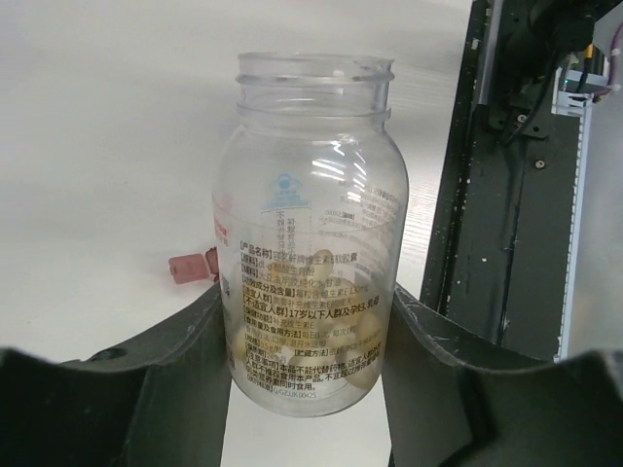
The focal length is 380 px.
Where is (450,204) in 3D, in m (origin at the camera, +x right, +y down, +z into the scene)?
(0.156, -0.037, 0.436)

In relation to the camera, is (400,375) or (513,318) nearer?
(400,375)

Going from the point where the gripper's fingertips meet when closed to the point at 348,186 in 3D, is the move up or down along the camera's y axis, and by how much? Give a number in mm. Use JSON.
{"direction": "up", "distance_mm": 29}

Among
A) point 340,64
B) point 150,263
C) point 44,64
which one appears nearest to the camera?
point 340,64

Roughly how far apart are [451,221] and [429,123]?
0.396ft

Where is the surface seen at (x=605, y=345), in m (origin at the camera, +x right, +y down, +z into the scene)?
(0.301, 0.113, 0.390)

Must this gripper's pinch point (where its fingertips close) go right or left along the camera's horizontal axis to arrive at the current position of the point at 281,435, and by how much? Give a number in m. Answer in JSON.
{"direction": "left", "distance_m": 0.032}

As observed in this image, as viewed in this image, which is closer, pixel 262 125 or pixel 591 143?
pixel 262 125

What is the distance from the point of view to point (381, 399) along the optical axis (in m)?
0.39

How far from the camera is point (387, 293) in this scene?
0.356 feet

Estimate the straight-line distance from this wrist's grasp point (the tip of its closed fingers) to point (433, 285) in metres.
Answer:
0.30

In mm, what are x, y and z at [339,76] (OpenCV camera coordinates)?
(5, -34, 81)

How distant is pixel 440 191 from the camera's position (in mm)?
437

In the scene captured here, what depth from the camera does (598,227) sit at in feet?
1.36

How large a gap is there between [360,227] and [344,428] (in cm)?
35.3

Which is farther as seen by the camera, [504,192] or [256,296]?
[504,192]

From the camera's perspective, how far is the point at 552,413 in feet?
0.13

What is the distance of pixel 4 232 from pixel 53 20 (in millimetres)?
281

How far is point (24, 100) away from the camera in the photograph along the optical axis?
46.8 centimetres

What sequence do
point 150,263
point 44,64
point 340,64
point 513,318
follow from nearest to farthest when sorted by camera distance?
point 340,64, point 513,318, point 150,263, point 44,64

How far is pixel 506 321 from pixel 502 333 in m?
0.01

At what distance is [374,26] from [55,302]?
1.636 feet

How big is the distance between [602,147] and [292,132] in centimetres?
49.2

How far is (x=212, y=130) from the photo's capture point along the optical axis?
1.488 feet

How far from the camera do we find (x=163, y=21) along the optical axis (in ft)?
1.59

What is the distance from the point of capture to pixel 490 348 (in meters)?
0.08

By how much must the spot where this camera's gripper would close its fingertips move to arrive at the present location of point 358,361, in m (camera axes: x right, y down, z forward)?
(0.014, 0.018, -0.042)
